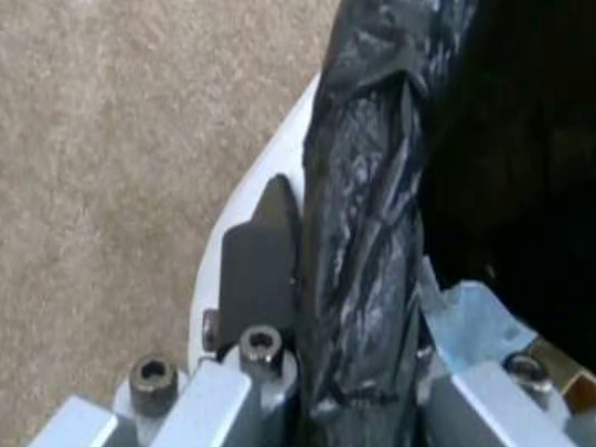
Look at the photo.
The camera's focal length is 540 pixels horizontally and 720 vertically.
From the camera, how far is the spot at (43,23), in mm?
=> I'd say 377 millimetres.
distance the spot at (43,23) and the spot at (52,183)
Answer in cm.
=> Looks like 9.7 centimetres.
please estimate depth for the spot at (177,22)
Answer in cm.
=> Maybe 42.2 centimetres.
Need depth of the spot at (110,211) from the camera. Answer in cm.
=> Roughly 35.7 centimetres from the viewpoint.
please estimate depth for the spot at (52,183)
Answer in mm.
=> Looks like 347 millimetres.
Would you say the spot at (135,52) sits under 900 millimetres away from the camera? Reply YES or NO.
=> YES.
